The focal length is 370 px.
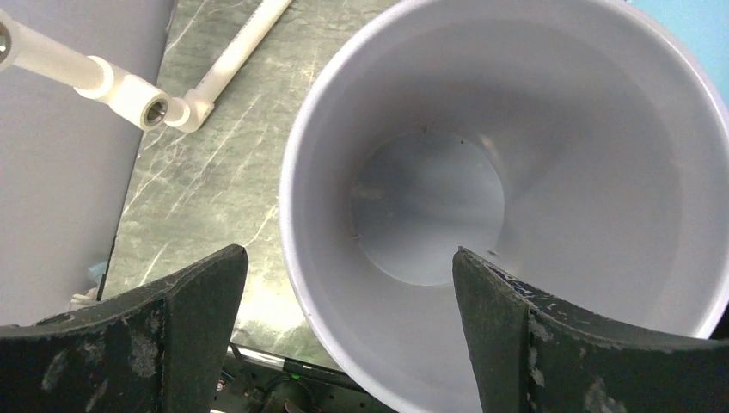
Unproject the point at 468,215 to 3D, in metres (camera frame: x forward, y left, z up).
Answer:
(0.469, -0.132, -0.008)

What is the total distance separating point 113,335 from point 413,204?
1.360 feet

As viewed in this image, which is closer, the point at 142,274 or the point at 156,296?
the point at 156,296

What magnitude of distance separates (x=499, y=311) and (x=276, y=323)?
417mm

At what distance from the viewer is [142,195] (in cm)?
47.0

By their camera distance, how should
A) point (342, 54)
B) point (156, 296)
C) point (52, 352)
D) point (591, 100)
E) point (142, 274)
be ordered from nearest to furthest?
point (52, 352)
point (156, 296)
point (342, 54)
point (591, 100)
point (142, 274)

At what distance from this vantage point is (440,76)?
0.974 ft

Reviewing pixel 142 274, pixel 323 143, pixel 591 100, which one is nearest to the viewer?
pixel 323 143

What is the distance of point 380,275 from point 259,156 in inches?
8.41

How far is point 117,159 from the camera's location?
18.31 inches

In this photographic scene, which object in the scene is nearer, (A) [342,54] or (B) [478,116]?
(A) [342,54]

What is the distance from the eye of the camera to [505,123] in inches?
14.91

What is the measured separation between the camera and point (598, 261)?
0.28 m

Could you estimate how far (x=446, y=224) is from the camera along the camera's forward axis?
46.9 centimetres

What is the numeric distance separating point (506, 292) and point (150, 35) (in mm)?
538

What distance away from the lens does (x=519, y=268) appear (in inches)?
15.99

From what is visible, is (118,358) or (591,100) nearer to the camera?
(118,358)

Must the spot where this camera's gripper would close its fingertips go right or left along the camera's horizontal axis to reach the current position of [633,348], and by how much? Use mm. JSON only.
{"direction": "right", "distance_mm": 42}

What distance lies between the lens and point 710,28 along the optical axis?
1.417 ft

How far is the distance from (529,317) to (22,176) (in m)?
0.47

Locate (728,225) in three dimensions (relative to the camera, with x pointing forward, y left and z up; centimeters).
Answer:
(19.6, -19.4, -0.9)

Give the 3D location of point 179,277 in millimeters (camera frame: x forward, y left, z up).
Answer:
(105, 53, -20)

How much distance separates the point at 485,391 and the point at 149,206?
479mm

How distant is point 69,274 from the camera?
458 mm

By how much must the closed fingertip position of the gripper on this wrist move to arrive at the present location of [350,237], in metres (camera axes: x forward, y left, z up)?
(0.315, 0.010, -0.018)

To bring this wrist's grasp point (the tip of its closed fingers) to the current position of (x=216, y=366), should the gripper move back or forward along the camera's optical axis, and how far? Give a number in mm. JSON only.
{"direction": "back", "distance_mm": 29}

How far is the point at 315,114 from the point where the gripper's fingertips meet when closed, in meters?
0.09
